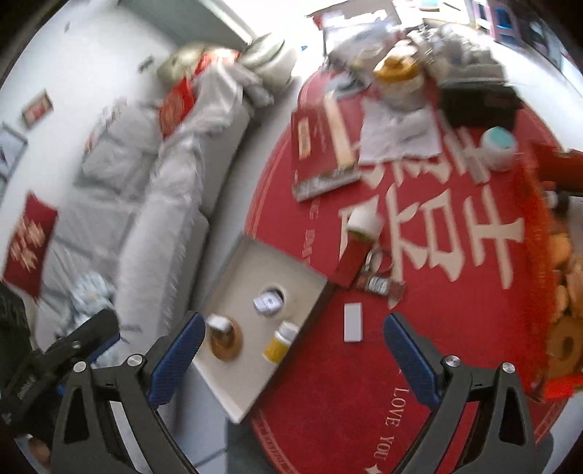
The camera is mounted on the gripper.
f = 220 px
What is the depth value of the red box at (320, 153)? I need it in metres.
0.389
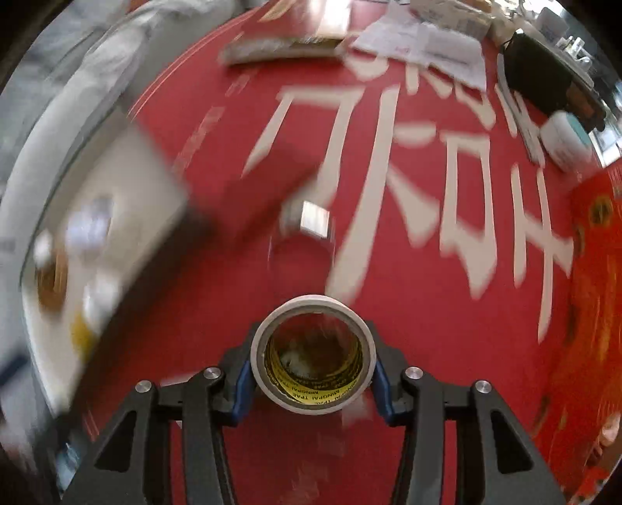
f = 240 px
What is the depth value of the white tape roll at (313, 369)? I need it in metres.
0.115
